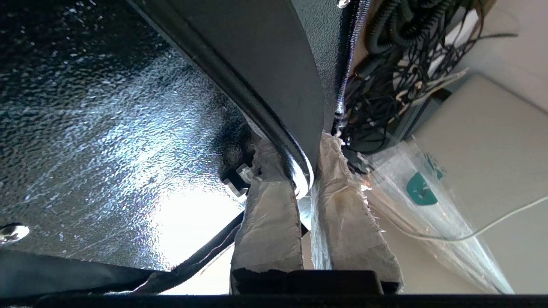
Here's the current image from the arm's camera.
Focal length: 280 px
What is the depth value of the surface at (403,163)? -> 62.8 centimeters.
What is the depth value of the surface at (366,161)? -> 66.2 centimeters.
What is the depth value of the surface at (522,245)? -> 68.4 centimeters.
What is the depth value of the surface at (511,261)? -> 68.0 centimeters.
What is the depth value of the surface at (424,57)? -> 64.8 centimeters.
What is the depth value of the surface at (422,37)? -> 57.5 centimeters.
